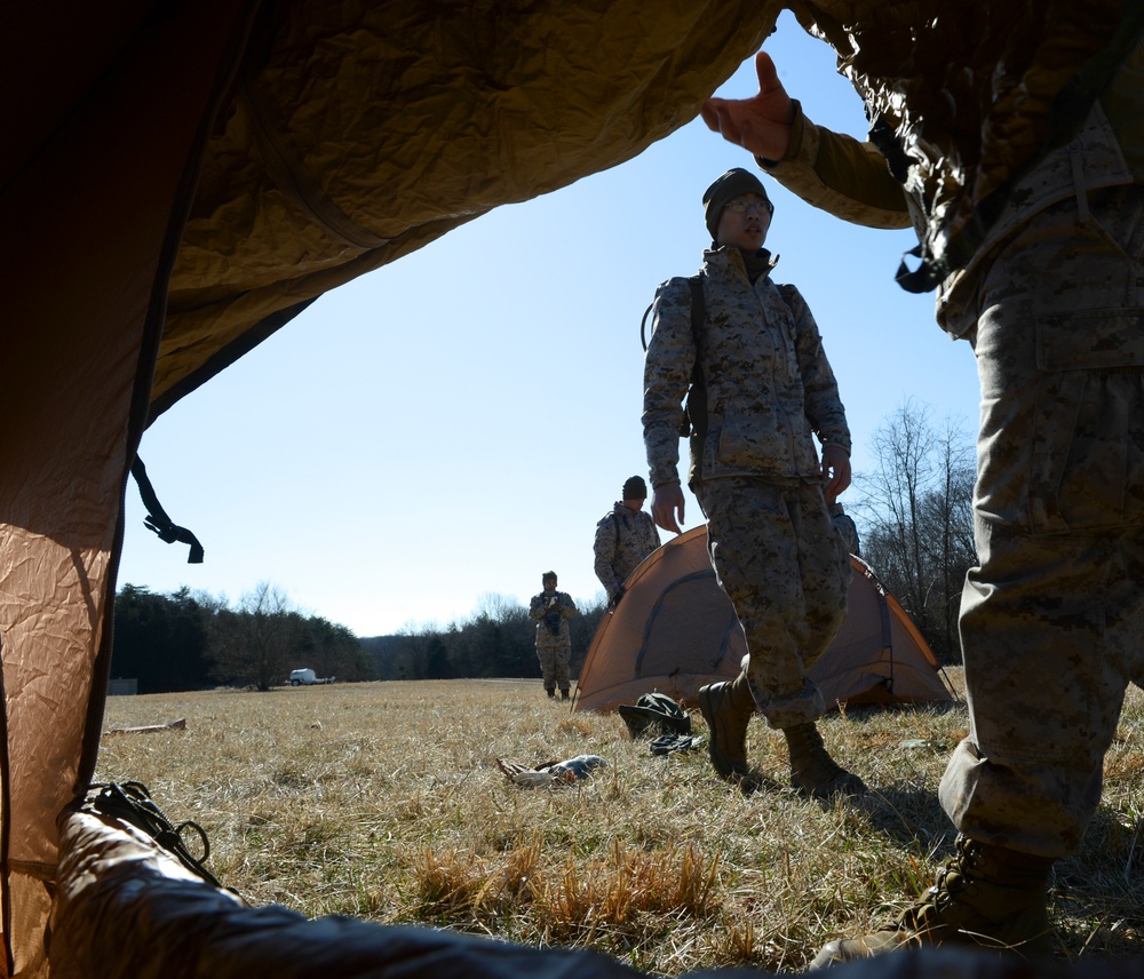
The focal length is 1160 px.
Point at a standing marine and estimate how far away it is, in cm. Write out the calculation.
Pixel: (757, 475)
Edge pixels: (721, 177), (794, 786)
Size in the image = sqrt((794 - 721)^2 + (786 - 177)^2) = 613 px
True size: about 168.2 cm
Depth = focal length * true size / size in the image = 1160 * 168.2 / 613 = 318.3 cm
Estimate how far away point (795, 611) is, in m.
3.006
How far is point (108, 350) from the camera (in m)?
1.719
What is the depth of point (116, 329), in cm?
172.0
